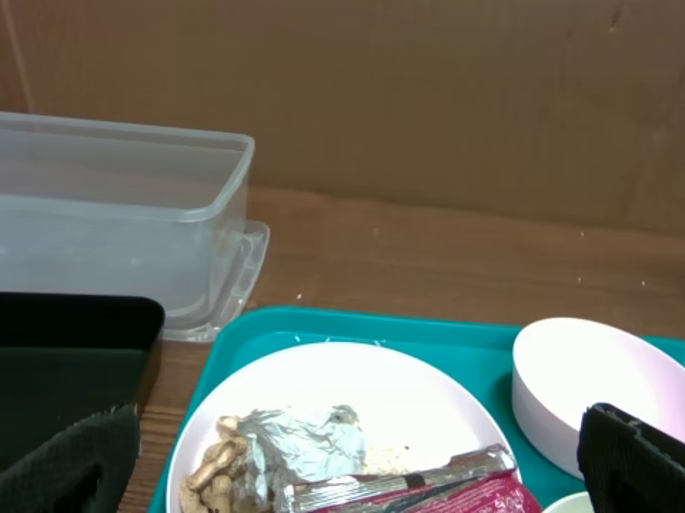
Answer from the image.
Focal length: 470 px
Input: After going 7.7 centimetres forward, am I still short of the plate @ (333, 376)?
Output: Yes.
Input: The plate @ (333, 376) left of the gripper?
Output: Yes.
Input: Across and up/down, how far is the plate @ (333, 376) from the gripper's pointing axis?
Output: 1.9 centimetres left; 14.3 centimetres down.
